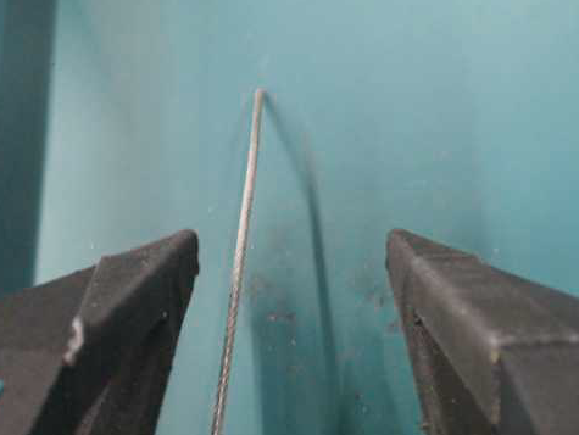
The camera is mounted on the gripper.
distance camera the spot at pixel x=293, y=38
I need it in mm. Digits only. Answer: 209
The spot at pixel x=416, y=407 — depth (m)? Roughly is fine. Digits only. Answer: 0.18
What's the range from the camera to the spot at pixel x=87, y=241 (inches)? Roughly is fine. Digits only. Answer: 8
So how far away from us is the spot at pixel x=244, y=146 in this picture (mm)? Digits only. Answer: 202
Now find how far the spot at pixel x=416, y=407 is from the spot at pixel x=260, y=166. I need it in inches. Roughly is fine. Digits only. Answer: 3
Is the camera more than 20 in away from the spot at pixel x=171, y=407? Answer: no
